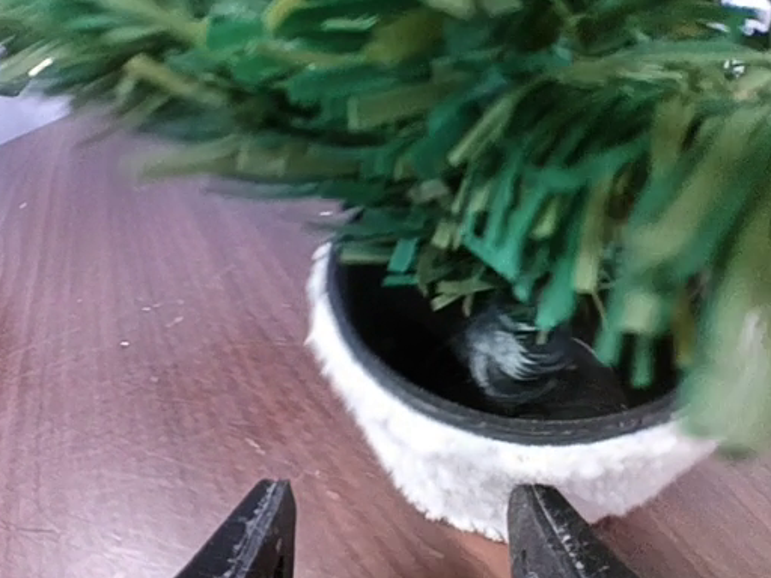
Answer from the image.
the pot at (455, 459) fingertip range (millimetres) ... 16
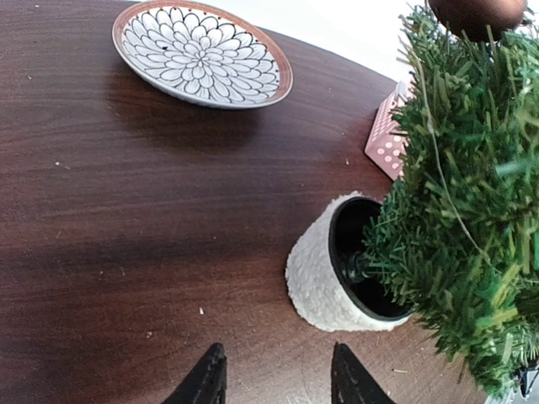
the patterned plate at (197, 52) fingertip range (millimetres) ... 317
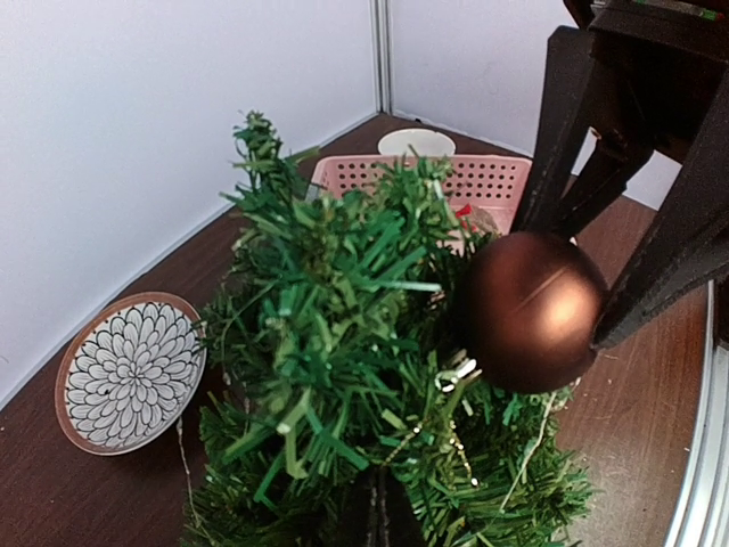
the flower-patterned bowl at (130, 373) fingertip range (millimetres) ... 398
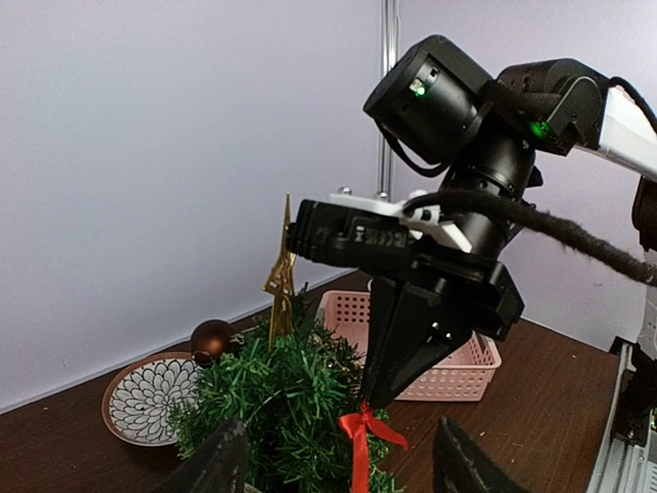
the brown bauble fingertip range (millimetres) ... 217
